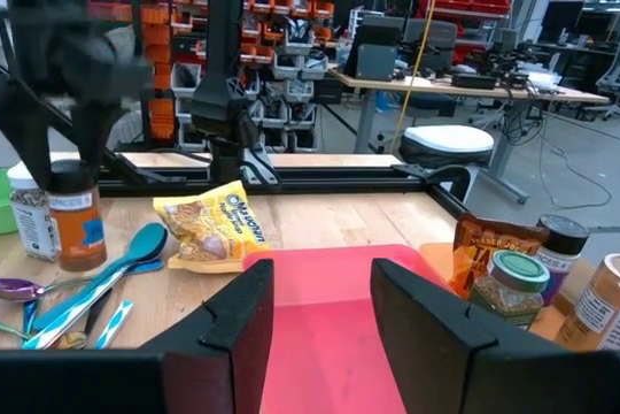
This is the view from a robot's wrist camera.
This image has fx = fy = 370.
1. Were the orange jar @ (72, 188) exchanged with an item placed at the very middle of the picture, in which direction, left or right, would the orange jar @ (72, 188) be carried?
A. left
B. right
B. right
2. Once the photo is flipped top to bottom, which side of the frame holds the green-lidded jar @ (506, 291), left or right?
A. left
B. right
B. right
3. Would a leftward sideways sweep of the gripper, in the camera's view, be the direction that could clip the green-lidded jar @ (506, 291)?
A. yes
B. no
B. no
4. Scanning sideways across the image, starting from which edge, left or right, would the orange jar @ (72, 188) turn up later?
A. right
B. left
A. right
